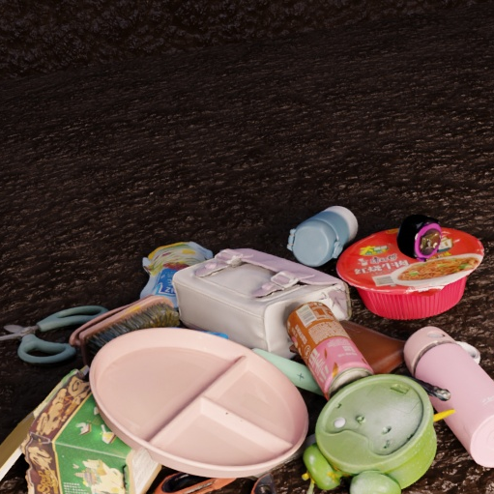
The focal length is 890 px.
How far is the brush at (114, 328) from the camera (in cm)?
115.8
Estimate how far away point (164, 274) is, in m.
1.281
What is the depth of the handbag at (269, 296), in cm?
115.6
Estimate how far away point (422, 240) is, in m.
1.105
